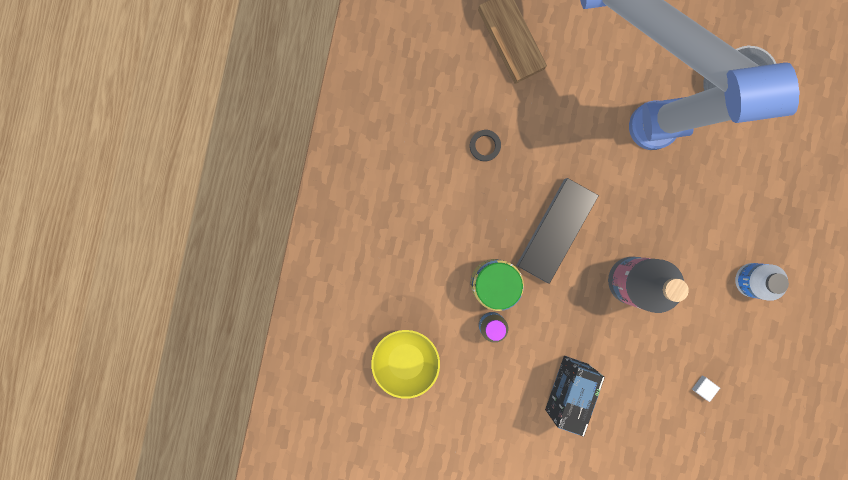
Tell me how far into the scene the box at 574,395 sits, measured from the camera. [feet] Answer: 5.0
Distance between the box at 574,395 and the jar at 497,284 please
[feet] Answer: 0.6
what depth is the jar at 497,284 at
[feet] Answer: 5.2
